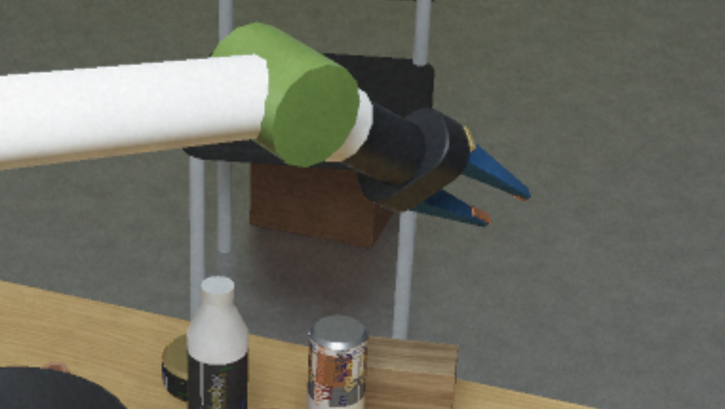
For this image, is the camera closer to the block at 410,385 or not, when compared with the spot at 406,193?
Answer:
no
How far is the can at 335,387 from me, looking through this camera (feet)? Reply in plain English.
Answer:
Maybe 5.2 ft.
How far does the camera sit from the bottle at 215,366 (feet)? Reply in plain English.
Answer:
About 5.2 ft.
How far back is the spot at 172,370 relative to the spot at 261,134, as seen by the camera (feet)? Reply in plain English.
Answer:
Close to 1.5 ft.
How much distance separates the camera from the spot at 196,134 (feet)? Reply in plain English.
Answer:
Roughly 3.9 ft.
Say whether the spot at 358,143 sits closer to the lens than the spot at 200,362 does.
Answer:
yes
